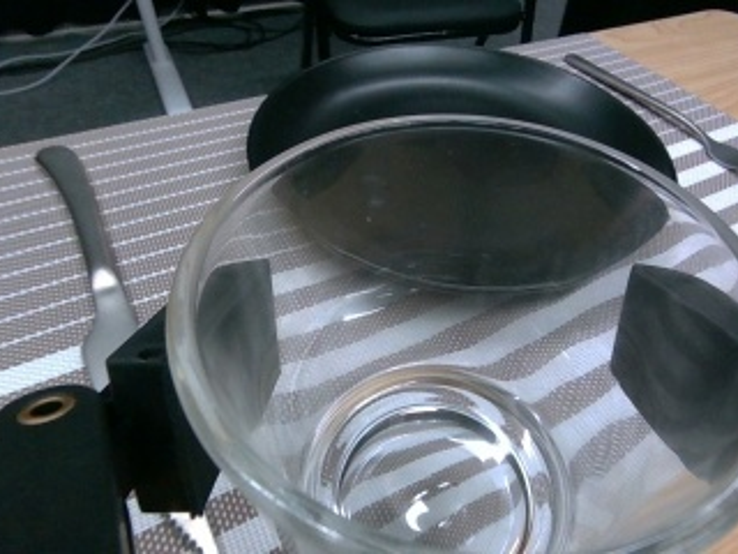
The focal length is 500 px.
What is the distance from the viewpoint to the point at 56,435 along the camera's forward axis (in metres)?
0.059

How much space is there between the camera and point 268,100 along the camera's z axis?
0.266 metres

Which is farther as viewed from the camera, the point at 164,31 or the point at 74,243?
the point at 164,31

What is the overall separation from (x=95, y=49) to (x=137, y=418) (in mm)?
1950

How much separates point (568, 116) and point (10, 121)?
1.563 metres

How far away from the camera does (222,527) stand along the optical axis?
154 mm

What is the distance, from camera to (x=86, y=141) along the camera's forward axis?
0.285 metres

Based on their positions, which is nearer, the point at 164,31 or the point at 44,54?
the point at 44,54

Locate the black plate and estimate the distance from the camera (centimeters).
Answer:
(453, 95), 30.3 centimeters

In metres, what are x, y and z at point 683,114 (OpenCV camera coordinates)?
(0.213, -0.110, 0.324)

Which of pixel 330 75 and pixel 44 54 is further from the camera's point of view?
pixel 44 54

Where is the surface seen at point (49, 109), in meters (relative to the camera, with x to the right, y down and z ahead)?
(-0.877, -0.461, 1.426)

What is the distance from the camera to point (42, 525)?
0.047 metres

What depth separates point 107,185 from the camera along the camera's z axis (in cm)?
26.0

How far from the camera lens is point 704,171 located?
280 mm

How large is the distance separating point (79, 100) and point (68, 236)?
1479 mm

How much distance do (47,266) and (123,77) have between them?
1570mm

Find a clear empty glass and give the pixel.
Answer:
(434, 462)

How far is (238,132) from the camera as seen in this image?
29.3cm

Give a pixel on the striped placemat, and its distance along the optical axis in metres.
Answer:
(12, 287), 0.216 metres
